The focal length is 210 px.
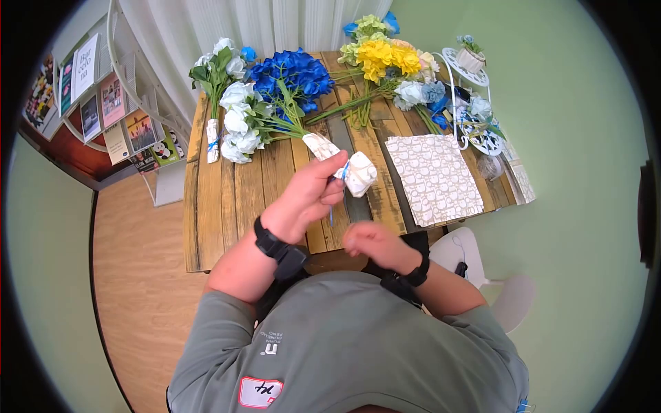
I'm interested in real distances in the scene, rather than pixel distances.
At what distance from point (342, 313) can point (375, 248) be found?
0.125m

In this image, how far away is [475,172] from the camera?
1.940 ft

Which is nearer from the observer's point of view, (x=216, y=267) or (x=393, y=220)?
(x=216, y=267)

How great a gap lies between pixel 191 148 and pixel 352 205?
519mm

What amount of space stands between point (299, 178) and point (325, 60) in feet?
2.211

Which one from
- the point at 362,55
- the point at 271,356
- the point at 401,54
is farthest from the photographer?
the point at 362,55

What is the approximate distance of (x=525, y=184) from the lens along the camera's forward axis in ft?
1.754

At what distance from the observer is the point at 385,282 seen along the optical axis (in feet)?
1.279

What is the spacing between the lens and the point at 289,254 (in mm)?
326

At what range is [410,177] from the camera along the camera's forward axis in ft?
1.819

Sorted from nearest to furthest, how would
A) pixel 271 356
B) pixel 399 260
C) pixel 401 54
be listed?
1. pixel 271 356
2. pixel 399 260
3. pixel 401 54

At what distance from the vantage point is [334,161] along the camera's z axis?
322 millimetres

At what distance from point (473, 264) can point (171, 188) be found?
6.137 ft

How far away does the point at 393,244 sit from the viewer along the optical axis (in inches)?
14.11

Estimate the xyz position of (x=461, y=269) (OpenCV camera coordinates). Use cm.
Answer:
(57.8, 24.5, 78.9)

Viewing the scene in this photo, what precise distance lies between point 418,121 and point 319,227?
1.601 ft

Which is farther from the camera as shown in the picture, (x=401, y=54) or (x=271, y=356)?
(x=401, y=54)

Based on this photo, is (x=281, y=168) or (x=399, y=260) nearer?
(x=399, y=260)

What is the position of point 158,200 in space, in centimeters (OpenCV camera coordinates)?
(-122.8, -9.4, 113.8)

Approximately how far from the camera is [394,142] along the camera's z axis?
0.581m

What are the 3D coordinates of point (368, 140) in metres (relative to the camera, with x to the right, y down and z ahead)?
(0.109, -0.212, 0.582)

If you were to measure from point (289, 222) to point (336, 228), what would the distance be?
18.9 centimetres

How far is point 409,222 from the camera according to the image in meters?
0.522
